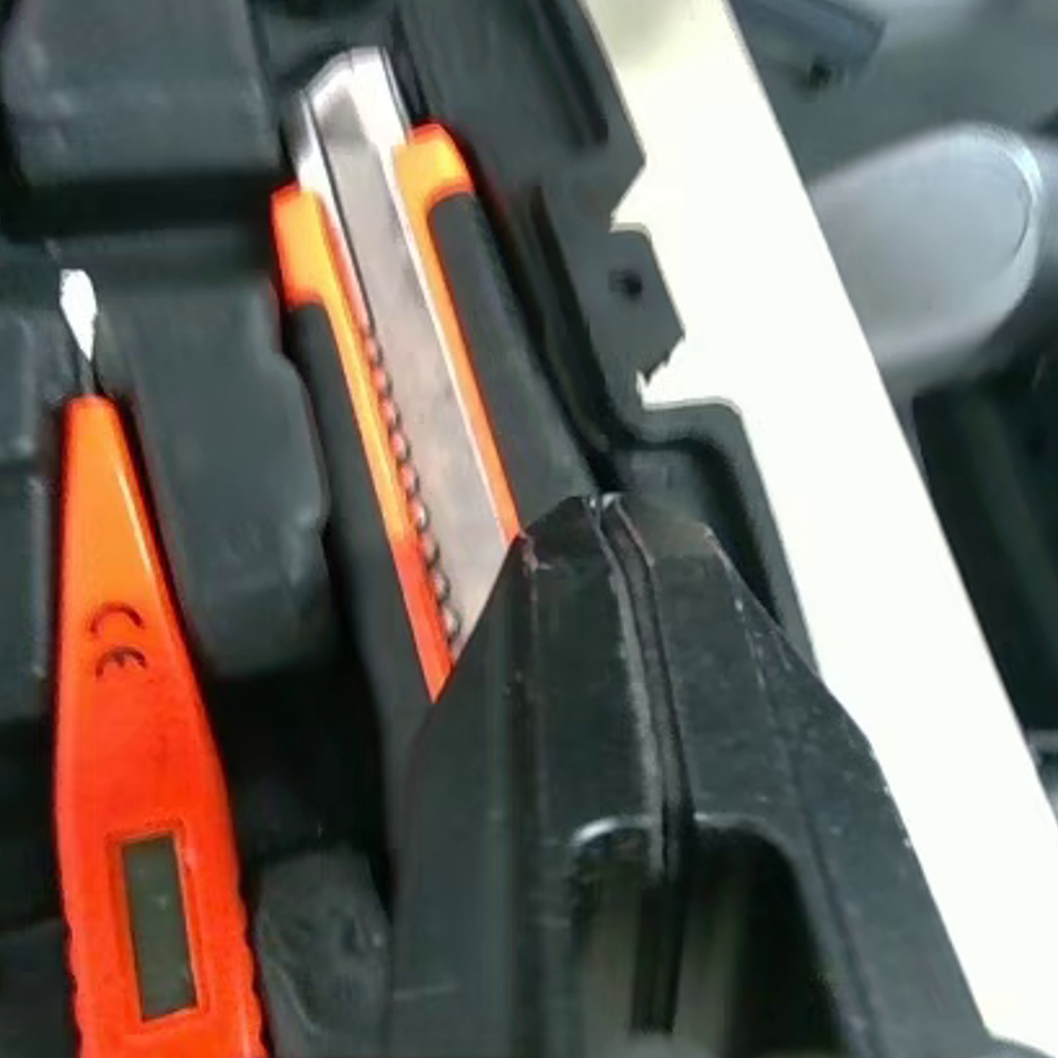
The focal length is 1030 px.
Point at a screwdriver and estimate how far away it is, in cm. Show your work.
Pixel: (169, 1012)
Opposite edges: (59, 748), (208, 732)
Size in the image = √((208 - 59)² + (748 - 732)²) = 150 px
Actual size ≈ 1.5 cm
Distance from the camera = focal length · actual size / size in the image = 1030 · 1.5 / 150 = 10.3 cm
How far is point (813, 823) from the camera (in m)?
0.059
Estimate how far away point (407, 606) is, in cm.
12.1
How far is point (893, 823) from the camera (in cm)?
6.1
